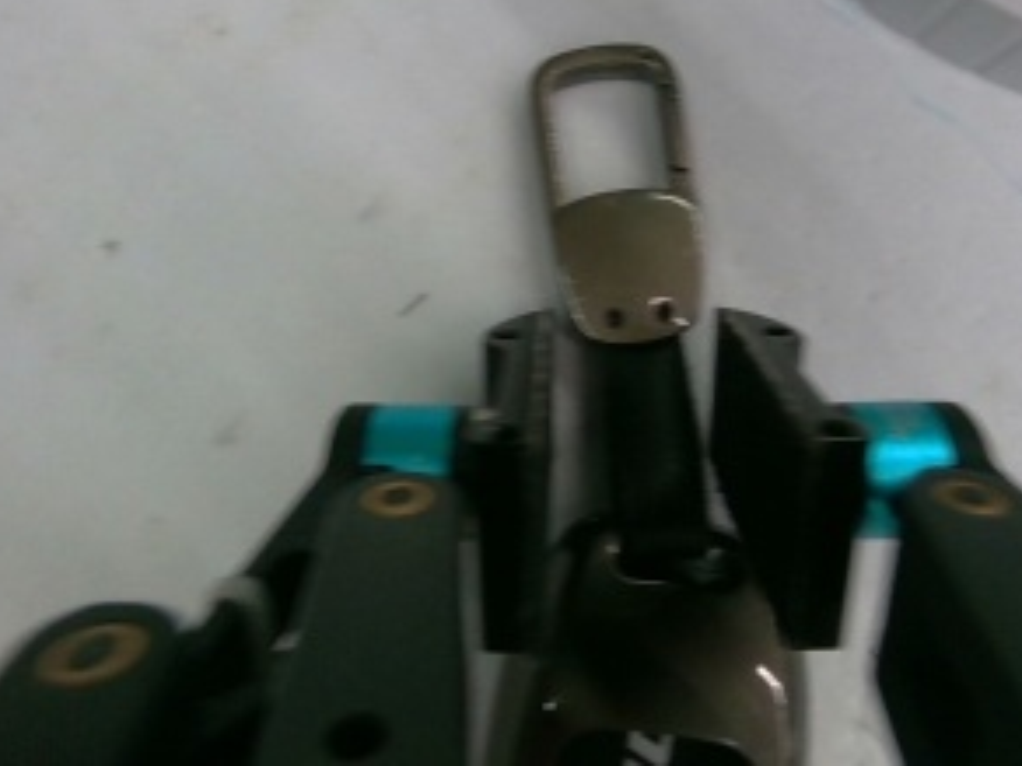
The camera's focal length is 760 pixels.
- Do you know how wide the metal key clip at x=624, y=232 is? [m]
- 0.020 meters
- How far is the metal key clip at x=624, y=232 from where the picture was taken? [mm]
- 104 millimeters
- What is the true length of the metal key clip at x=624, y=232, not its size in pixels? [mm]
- 43 millimeters
